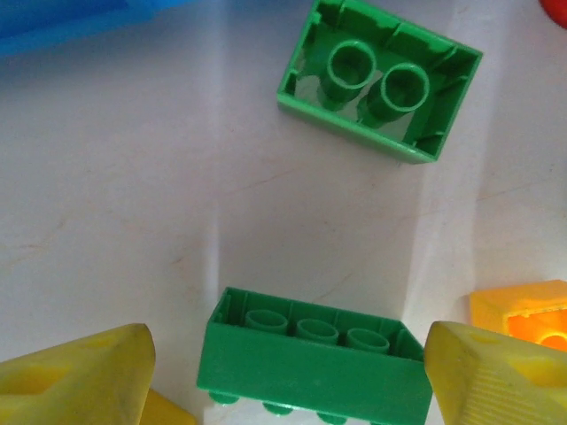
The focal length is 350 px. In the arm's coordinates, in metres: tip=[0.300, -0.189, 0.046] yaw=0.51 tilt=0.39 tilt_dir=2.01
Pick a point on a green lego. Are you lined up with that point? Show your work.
Green lego: pixel (310, 354)
Where the gripper would land: (289, 341)
Gap right in the image ≈ 0.006 m
Gap up in the image ≈ -0.002 m
Image right, in the arm's axes = (cos(yaw), sin(yaw)) = (cos(0.51), sin(0.51)) = (0.873, 0.488)
Image up, in the arm's axes = (-sin(yaw), cos(yaw)) = (-0.488, 0.873)
Move = gap right * image right + gap up * image up = 0.006 * (0.873, 0.488) + (-0.002) * (-0.488, 0.873) = (0.006, 0.001) m
Goal = tip + move = (0.300, -0.189) + (0.006, 0.001) = (0.306, -0.188) m
Distance to move = sqrt(0.006^2 + 0.001^2) = 0.006 m
Lined up (within 0.02 m)? 0.006 < 0.02, so yes
